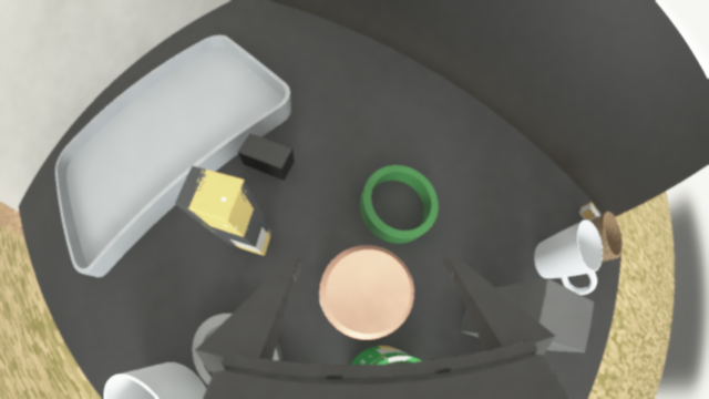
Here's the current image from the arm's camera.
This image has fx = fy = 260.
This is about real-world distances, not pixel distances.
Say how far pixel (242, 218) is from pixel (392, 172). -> 19.4 centimeters
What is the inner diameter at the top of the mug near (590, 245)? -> 7.0 centimeters
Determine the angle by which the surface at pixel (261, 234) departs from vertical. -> 0 deg
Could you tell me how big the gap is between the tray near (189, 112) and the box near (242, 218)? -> 7.6 centimeters
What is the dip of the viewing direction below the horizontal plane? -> 66 deg
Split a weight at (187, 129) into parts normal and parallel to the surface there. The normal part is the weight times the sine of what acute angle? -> 90 deg
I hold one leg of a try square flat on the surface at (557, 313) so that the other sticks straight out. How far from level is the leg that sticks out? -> 90 deg
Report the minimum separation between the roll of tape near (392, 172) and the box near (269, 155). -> 9.7 centimeters
